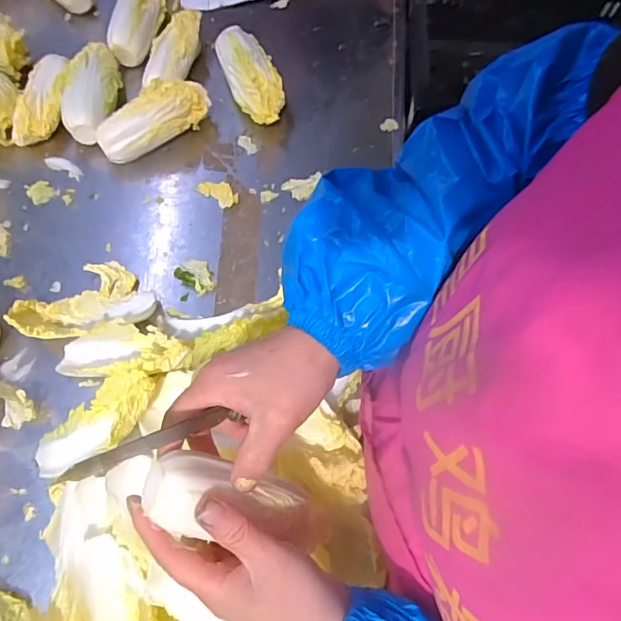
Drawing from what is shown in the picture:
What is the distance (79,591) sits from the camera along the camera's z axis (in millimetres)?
377

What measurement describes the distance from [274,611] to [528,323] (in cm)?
21.1

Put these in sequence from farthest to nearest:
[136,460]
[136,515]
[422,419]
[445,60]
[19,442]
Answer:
[445,60]
[19,442]
[136,460]
[136,515]
[422,419]

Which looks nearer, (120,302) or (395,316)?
(395,316)

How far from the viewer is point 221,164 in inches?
23.46

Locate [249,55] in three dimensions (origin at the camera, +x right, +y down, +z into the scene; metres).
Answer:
(-0.073, -0.292, 0.592)

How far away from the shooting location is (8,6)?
66.1 centimetres

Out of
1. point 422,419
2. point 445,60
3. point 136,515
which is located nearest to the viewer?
point 422,419

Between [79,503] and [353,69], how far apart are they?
23.59 inches

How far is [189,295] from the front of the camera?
20.71 inches

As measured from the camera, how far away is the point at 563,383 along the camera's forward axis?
0.169 metres

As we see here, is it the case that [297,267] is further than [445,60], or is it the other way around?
[445,60]

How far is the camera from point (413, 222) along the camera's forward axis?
0.306 m

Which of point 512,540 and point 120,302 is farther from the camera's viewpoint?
point 120,302

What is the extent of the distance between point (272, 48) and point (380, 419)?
20.12 inches

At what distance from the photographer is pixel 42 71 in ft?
1.884

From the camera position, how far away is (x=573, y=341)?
0.167m

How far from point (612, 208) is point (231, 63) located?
0.517 metres

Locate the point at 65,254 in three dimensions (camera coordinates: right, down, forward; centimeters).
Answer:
(-27.4, -6.0, 53.5)

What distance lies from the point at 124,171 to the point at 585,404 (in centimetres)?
56.4

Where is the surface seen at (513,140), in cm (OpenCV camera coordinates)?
(11.8, -9.8, 30.5)

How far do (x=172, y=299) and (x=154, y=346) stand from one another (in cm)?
6.5

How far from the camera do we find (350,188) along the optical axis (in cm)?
33.8
